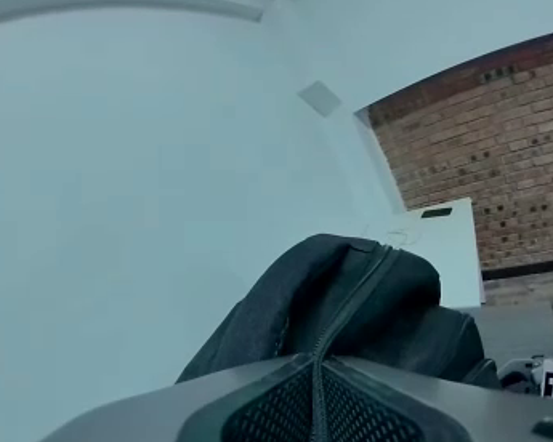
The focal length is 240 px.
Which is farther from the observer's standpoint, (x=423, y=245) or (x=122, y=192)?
(x=423, y=245)

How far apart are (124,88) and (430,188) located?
5.243ft

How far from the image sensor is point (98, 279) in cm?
48.3

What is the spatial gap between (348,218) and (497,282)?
4.032 feet

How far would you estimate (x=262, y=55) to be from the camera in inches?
42.81

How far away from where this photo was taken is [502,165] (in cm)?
101.7

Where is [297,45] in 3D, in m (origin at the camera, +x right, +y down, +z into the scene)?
(0.092, -1.000, 1.219)

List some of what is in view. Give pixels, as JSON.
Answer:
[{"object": "backpack", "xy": [351, 306]}]

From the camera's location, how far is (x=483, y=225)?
1.211 metres

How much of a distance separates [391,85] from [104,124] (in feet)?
4.198

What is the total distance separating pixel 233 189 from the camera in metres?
0.797

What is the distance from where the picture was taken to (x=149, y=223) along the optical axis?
59.6 centimetres

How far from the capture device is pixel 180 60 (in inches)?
30.16

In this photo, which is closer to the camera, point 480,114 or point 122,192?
point 122,192

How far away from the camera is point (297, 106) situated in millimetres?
1167

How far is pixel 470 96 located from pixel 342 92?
0.721 m

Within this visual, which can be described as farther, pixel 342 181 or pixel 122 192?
pixel 342 181

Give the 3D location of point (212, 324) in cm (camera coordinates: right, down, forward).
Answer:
(-18.2, 28.2, 63.3)
